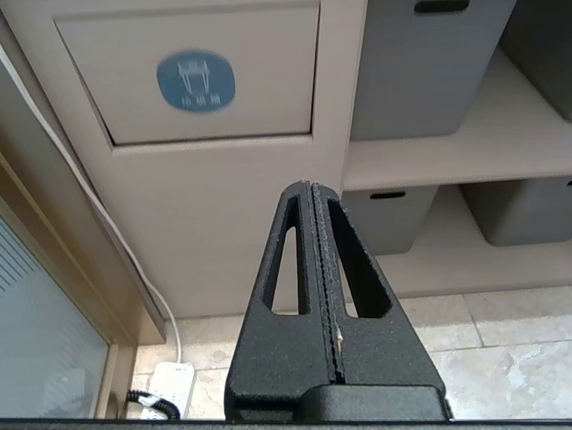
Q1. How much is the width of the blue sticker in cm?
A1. Approx. 9.8 centimetres

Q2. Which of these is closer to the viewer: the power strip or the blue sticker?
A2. The blue sticker

